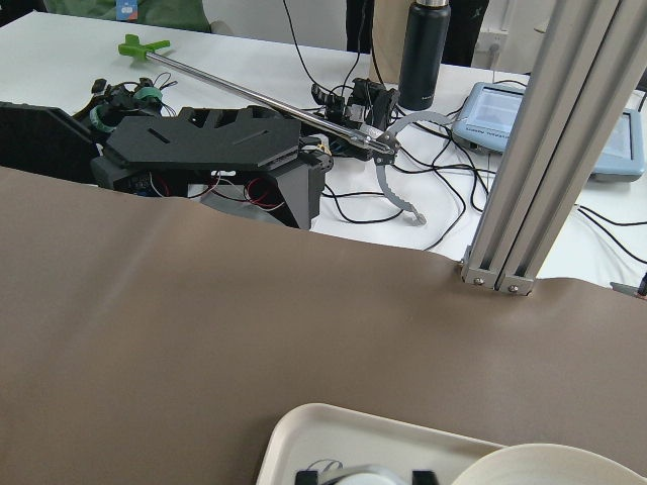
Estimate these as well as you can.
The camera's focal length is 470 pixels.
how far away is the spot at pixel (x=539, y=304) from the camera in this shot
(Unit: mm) ~447 millimetres.
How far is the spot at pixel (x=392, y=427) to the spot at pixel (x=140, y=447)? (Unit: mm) ~192 millimetres.
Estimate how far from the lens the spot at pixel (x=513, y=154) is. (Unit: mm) ~359 millimetres.
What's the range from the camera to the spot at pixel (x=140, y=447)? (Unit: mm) ~353 millimetres.
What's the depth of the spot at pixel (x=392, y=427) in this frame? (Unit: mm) ~356 millimetres.
